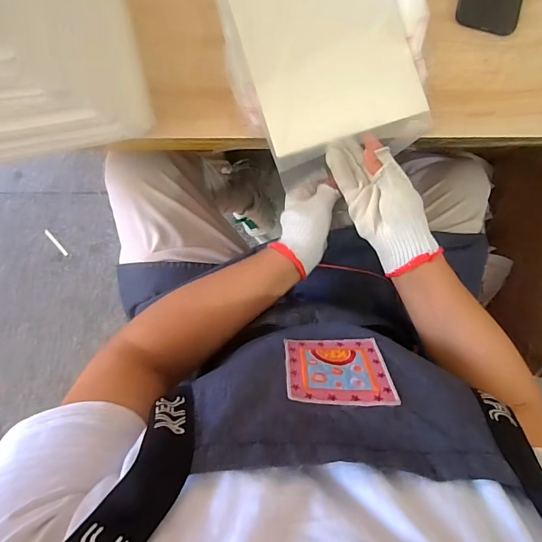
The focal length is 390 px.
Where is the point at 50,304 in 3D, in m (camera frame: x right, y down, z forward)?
(-0.703, 0.102, 1.345)

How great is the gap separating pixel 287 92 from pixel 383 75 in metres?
0.117

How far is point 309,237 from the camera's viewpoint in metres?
0.435

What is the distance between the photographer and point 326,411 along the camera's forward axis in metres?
0.270

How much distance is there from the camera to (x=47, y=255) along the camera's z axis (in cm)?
132.9

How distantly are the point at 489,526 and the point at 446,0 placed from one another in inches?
20.51

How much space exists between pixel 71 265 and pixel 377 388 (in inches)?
50.16

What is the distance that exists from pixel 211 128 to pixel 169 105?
0.170 feet

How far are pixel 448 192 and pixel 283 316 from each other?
12.78 inches

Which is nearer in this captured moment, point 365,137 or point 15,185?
point 365,137

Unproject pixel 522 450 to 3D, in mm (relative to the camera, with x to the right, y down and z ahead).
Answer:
(168, 119, 255)

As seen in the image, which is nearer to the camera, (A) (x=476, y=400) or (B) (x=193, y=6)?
(A) (x=476, y=400)

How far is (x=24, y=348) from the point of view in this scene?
53.20 inches

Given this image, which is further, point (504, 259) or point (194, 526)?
point (504, 259)

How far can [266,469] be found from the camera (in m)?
0.225

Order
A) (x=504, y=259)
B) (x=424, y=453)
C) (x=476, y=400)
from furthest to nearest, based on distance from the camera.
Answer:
(x=504, y=259) → (x=476, y=400) → (x=424, y=453)

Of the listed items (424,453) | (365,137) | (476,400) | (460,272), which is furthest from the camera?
(460,272)

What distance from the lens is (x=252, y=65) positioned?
0.442 meters

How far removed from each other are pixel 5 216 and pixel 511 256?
5.051 ft

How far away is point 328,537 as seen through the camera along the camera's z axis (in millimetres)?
195

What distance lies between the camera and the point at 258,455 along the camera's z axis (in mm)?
228

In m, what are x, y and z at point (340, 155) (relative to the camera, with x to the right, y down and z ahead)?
(0.081, -0.133, 0.434)

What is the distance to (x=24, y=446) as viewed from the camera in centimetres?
26.0
